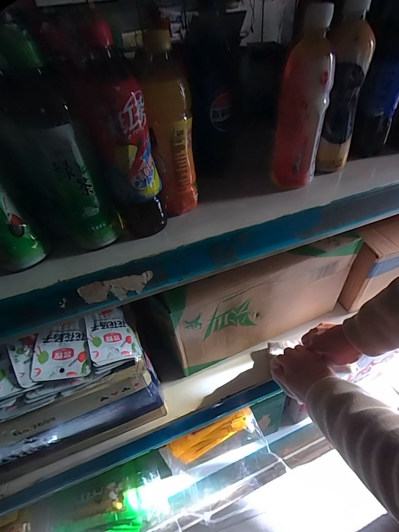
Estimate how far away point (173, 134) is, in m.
0.326
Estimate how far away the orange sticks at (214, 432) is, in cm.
54.6
